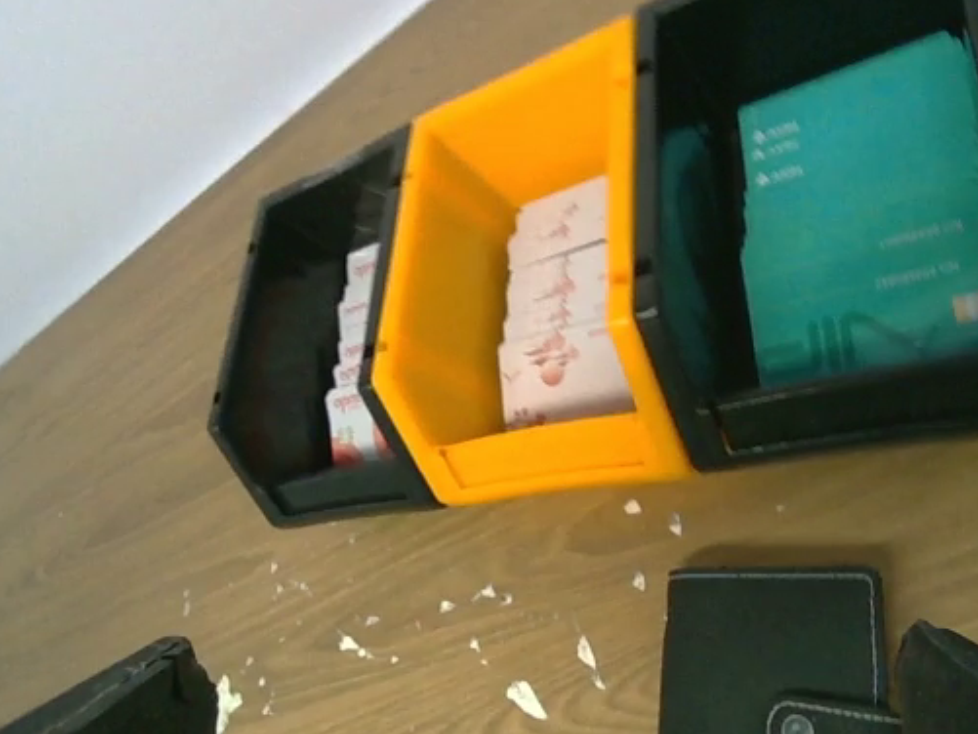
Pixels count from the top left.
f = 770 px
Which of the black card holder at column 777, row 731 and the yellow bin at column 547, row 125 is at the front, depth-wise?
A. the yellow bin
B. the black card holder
B

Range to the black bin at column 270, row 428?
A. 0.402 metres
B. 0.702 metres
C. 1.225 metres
A

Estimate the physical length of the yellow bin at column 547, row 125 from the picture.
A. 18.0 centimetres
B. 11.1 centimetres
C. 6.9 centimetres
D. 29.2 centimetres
A

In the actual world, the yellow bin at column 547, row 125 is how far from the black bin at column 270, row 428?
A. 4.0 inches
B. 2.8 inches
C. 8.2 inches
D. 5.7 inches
C

